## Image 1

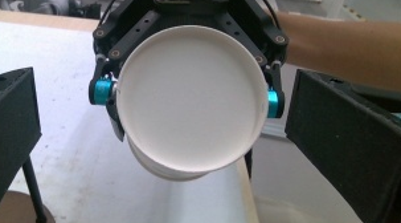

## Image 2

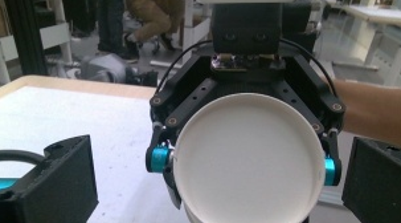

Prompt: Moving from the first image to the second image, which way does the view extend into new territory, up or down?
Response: up

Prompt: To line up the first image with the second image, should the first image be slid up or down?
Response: down

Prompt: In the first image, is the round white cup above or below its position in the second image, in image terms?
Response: above

